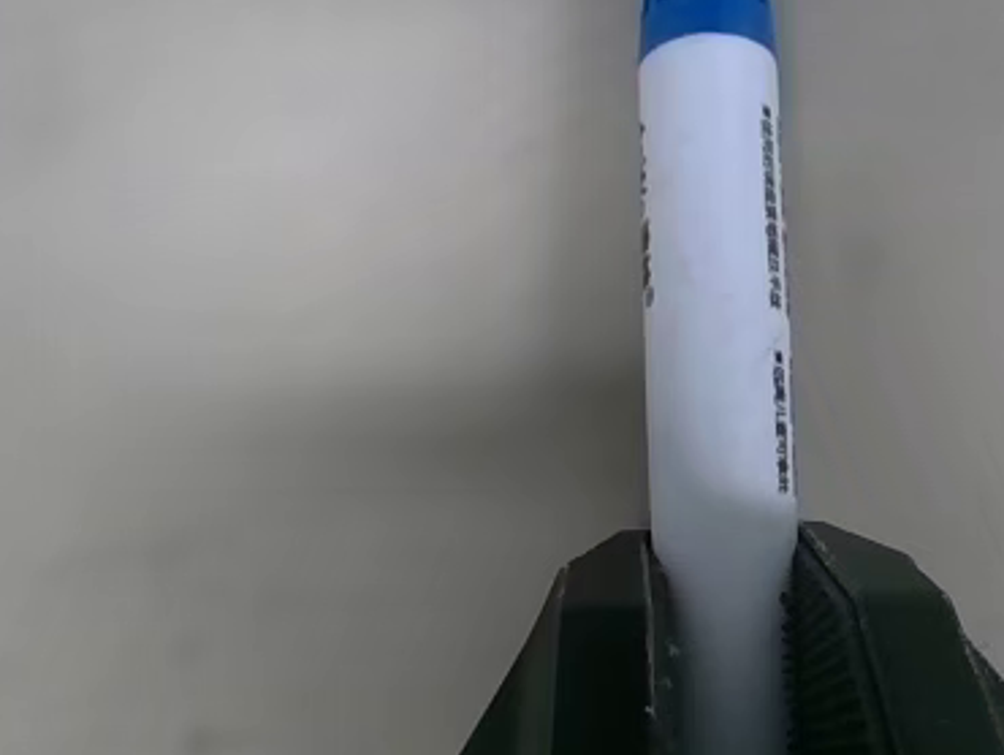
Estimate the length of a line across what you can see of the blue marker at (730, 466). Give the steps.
Physical size ≈ 1.2 cm
Opposite edges: (649, 471), (790, 464)
Size in the image = √((790 − 649)² + (471 − 464)²) = 141 px
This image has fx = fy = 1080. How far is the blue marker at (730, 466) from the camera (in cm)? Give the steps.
Depth = focal length × physical size ÷ size in the image = 1080 × 1.2 ÷ 141 = 9.2 cm
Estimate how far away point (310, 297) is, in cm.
11.8
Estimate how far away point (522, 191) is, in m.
0.115
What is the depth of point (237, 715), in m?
0.114
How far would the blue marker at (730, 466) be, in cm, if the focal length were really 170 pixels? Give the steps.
Depth = focal length × physical size ÷ size in the image = 170 × 1.2 ÷ 141 = 1.4 cm
